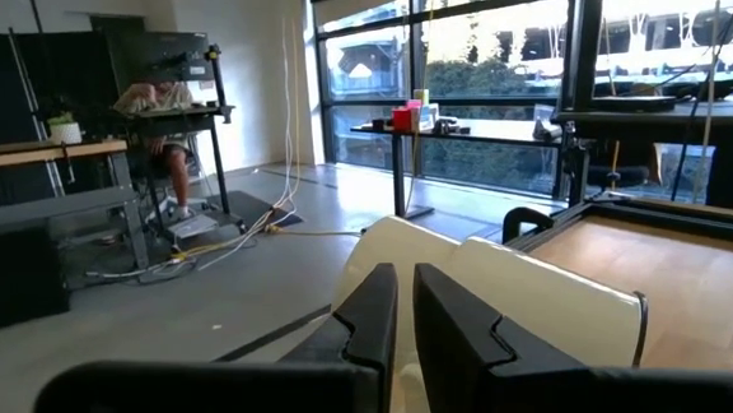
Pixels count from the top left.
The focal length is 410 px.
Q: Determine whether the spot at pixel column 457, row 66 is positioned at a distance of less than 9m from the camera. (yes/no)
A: yes
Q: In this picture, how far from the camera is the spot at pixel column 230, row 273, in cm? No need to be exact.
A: 248cm
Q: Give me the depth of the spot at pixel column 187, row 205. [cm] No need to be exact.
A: 321cm
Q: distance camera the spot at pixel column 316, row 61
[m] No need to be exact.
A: 5.11m
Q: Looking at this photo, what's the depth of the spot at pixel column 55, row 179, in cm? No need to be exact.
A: 237cm
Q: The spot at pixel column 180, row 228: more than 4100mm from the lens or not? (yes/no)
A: no
